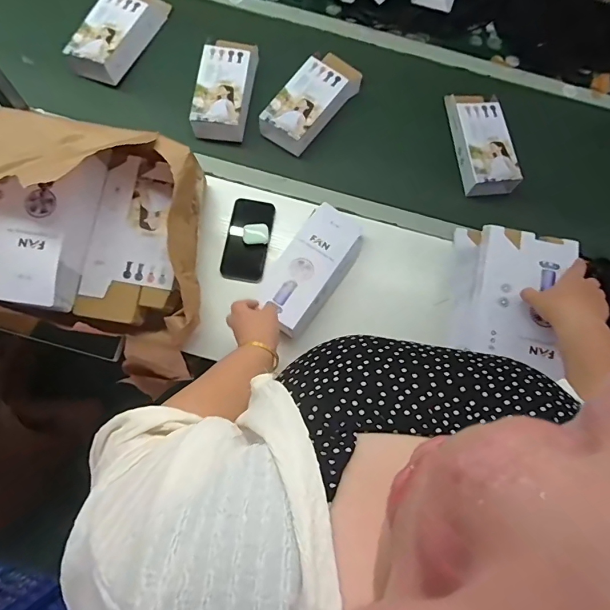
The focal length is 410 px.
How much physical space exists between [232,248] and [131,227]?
0.575 feet

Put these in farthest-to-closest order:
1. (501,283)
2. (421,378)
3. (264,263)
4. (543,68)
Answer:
(543,68), (264,263), (501,283), (421,378)

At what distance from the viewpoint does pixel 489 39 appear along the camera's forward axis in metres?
0.92

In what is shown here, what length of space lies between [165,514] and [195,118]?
0.74 m

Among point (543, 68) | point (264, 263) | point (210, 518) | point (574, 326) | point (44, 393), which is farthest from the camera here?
point (44, 393)

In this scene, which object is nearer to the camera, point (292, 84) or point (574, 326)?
point (574, 326)

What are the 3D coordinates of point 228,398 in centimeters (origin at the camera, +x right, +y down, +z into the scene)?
(-8.9, 11.0, 47.7)

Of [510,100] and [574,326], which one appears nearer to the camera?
[574,326]

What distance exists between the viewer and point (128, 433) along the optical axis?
1.298 ft

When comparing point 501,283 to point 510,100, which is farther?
point 510,100

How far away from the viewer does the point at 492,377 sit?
0.35 metres

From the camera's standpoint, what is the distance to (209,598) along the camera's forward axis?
0.599 feet

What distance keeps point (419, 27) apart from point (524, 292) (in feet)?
2.26

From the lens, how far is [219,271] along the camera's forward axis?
75.8cm

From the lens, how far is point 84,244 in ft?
2.19

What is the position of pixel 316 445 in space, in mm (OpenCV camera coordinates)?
(8, 95, 275)

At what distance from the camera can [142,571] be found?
7.80 inches

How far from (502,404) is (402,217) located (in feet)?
1.73

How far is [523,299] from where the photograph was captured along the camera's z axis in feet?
2.07

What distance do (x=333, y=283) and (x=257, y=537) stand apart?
557mm

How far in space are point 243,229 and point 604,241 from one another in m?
0.92

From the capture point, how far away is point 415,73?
0.89 meters

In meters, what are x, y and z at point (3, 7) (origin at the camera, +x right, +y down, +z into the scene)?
(-0.696, -0.688, 0.940)
